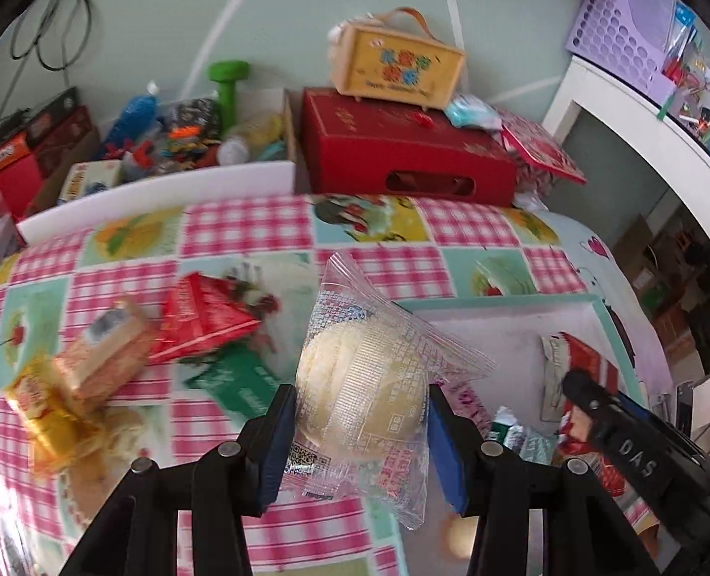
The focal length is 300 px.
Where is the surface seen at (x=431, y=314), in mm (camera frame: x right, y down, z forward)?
(61, 21, 236)

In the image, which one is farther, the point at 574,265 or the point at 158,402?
the point at 574,265

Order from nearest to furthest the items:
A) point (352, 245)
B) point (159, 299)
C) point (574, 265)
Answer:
point (159, 299) → point (352, 245) → point (574, 265)

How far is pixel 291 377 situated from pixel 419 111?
0.49 metres

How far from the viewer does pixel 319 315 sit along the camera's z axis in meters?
0.12

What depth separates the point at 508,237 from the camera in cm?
32.6

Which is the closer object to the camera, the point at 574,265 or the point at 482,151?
the point at 574,265

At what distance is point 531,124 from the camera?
510 mm

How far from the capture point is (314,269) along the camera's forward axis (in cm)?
25.4

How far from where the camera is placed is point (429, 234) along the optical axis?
0.990 feet

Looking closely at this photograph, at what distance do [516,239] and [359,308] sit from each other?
29.1 cm

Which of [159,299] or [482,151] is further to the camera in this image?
[482,151]

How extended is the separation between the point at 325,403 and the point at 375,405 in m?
0.02

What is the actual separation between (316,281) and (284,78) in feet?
1.45

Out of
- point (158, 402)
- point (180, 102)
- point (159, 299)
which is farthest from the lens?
point (180, 102)

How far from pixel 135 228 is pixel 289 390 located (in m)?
0.25

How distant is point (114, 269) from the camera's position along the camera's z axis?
0.690 feet

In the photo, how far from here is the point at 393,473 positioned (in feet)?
0.34

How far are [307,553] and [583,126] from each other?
1.05 metres

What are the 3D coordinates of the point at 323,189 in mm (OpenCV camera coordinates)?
(-39, -124, 367)

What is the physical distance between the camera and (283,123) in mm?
447

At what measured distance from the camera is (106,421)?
0.491 ft

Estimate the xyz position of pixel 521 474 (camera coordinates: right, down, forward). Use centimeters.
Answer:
(4.3, 4.7, 5.8)
